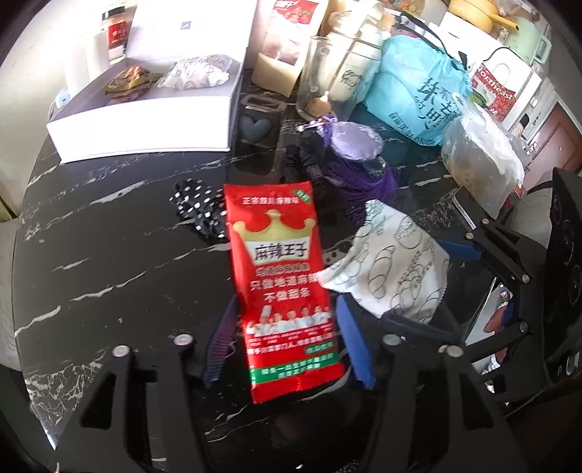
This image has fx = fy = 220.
Depth estimate for the spot at (344,420), please.
A. 10.7 cm B. 5.0 cm C. 2.3 cm
-> A.
Depth of the spot at (279,398) from the viewer?
A. 30.6 cm B. 11.0 cm C. 18.3 cm
-> B.
What is the depth value of the spot at (429,241)?
A. 12.7 cm B. 25.5 cm
-> A.
Check whether the distance from the camera to the spot at (271,208) exceeds 30 cm.
A. No B. Yes
-> A.
camera to the spot at (371,153) distance pls
A. 20.5 cm B. 34.5 cm C. 57.9 cm
-> A.
depth check: the spot at (454,182) vs the spot at (162,321), which is farther
A. the spot at (162,321) B. the spot at (454,182)
-> B.
